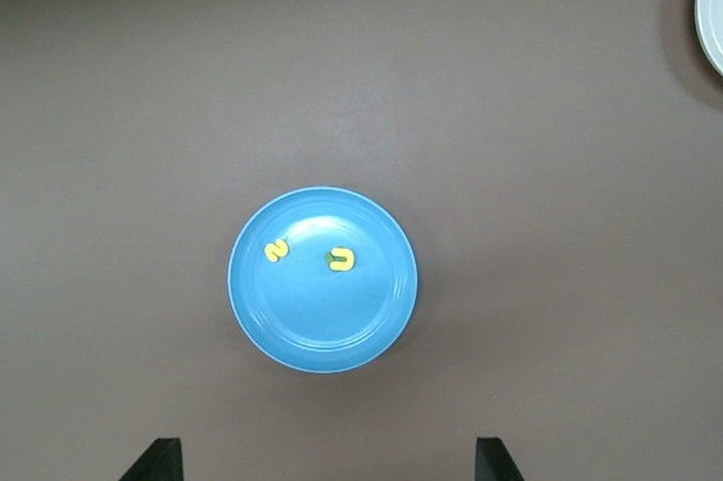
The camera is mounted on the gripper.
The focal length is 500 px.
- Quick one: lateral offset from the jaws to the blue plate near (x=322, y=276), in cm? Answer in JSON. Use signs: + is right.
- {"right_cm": -3.3}
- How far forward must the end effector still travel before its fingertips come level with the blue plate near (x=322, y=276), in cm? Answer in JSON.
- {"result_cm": 37.6}
